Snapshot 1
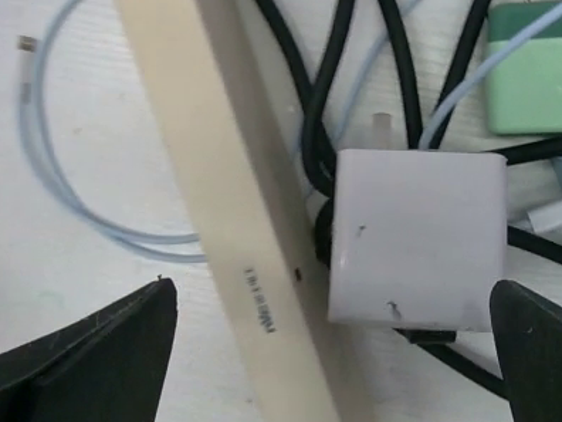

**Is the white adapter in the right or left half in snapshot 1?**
right

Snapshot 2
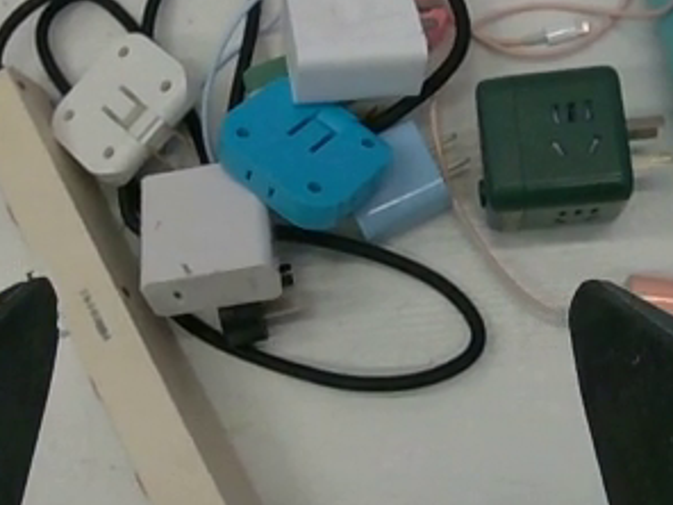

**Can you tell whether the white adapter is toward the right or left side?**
left

